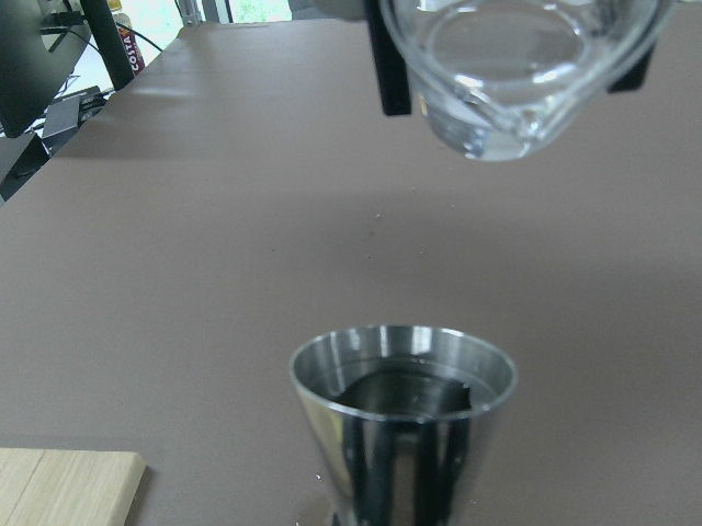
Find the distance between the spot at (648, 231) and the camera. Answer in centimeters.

Its depth is about 48.0 cm.

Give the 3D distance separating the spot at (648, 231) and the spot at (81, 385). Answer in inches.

I'd say 20.1 in.

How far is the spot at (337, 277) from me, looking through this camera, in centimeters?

That's 46.3 cm.

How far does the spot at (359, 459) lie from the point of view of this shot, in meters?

That's 0.095 m.

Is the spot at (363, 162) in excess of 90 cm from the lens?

no

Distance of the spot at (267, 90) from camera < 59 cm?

no

